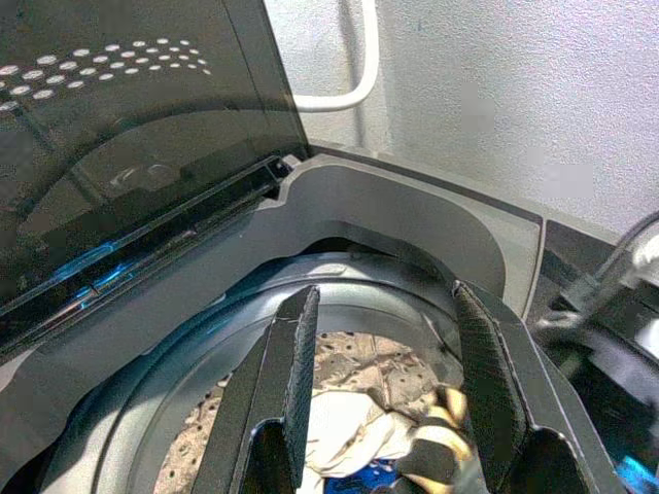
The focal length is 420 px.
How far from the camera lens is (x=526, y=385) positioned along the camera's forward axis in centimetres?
7.2

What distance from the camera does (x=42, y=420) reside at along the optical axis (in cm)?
31.7

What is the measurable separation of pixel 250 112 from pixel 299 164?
0.248 ft

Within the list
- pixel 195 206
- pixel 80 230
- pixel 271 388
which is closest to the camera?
pixel 271 388

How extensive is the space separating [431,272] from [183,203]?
0.825 feet

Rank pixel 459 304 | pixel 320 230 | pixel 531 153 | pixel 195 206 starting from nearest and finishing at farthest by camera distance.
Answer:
pixel 459 304 < pixel 195 206 < pixel 320 230 < pixel 531 153

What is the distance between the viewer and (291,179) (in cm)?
43.1

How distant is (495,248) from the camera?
340 millimetres

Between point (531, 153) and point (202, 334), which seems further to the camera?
point (531, 153)

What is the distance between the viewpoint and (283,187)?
432 mm

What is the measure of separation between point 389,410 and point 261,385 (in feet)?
1.612

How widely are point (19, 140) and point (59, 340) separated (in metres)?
0.150

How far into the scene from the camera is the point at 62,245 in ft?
1.069

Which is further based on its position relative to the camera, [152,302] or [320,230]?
[320,230]

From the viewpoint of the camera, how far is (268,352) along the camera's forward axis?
83mm

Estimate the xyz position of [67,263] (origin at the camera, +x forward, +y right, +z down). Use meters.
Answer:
(0.333, -0.210, 0.018)

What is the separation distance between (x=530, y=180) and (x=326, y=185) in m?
0.439

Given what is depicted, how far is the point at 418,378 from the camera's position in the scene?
50.9 centimetres

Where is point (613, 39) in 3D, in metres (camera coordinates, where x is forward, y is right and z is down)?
(0.536, 0.368, -0.261)

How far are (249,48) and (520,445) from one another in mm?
394

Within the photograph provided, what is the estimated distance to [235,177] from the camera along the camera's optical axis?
0.419 m

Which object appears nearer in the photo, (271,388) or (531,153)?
(271,388)

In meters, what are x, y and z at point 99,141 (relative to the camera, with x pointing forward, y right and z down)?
(0.321, -0.177, -0.077)
